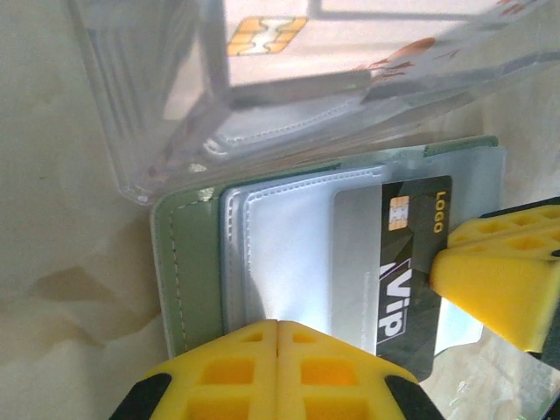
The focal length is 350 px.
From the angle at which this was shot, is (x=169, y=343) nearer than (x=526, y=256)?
Yes

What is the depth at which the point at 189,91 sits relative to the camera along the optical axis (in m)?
0.071

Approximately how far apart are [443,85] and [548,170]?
0.143 metres

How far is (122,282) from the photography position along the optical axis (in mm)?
76

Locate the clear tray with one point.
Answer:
[131, 114]

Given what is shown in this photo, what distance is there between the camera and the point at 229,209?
0.079 metres

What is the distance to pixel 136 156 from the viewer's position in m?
0.072

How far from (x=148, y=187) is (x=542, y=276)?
0.374ft

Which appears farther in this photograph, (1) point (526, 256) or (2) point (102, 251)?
(1) point (526, 256)

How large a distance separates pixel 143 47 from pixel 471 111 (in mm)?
140

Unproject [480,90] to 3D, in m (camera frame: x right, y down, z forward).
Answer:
(0.092, -0.054, 0.151)

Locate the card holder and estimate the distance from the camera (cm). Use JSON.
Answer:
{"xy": [188, 271], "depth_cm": 7.9}

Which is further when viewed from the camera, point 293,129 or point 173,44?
point 293,129

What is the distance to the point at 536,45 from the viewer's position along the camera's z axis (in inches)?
6.91

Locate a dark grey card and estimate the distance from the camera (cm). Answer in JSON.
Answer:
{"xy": [411, 254], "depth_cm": 12.0}

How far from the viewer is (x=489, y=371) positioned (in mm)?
229

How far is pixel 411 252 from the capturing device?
120mm

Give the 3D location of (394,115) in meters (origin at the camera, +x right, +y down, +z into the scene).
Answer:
(0.041, -0.034, 0.117)

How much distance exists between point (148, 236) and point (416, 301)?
9.9 cm

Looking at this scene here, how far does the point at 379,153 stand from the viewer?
0.372 feet
